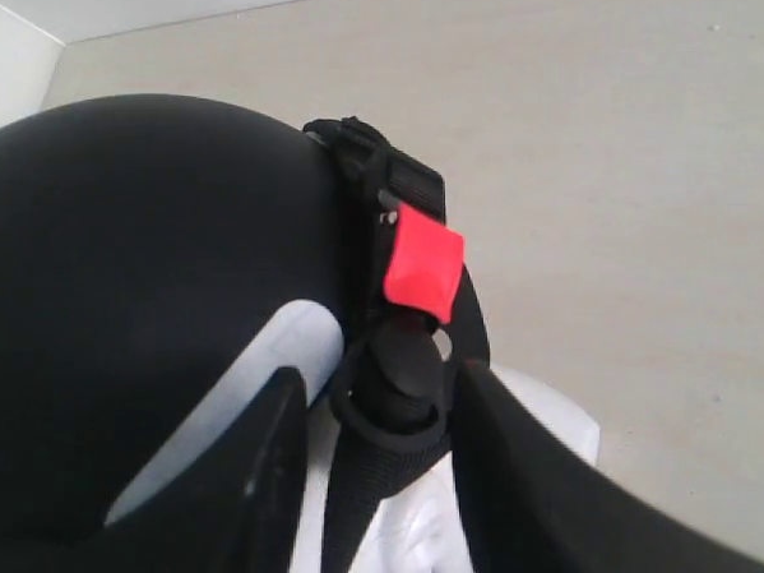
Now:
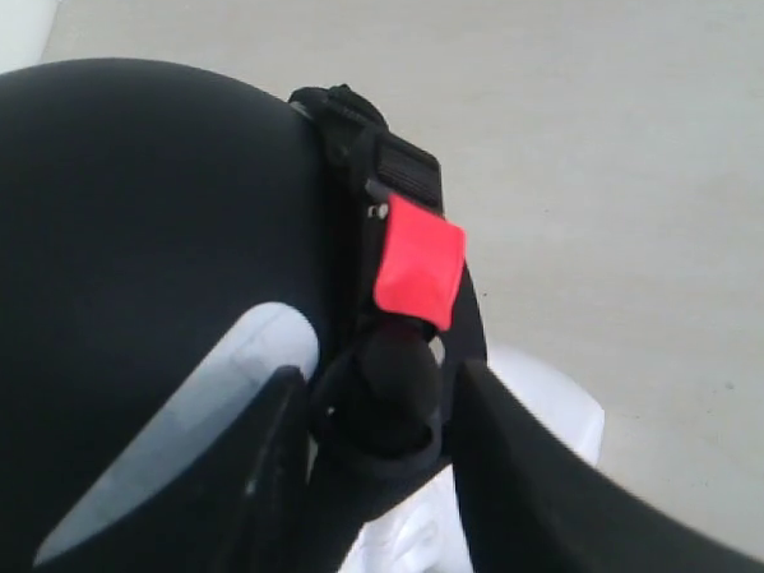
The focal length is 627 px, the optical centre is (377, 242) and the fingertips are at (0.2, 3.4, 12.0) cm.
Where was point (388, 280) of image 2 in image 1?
[397, 277]
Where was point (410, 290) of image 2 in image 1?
[415, 286]
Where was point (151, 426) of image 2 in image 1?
[204, 404]
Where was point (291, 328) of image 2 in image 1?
[319, 321]
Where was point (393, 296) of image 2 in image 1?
[401, 291]
